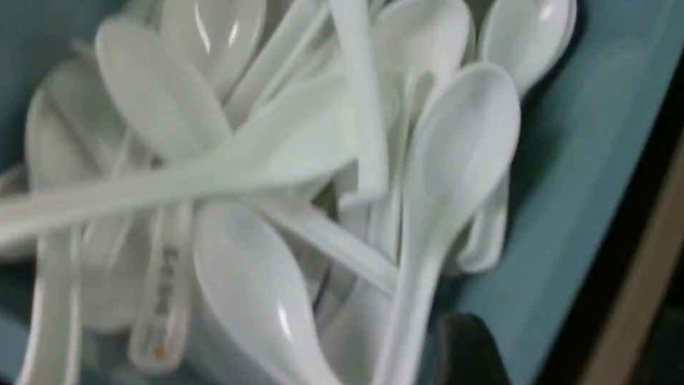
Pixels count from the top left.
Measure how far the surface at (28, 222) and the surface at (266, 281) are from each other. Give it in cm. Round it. ~8 cm
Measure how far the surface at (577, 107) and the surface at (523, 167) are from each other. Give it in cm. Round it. ~3 cm
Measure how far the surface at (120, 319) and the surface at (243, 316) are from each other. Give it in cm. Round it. ~4 cm
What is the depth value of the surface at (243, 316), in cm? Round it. 22 cm from the camera.
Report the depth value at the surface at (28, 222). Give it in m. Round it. Estimated at 0.19 m.
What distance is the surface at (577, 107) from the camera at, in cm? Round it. Somewhere near 28 cm.
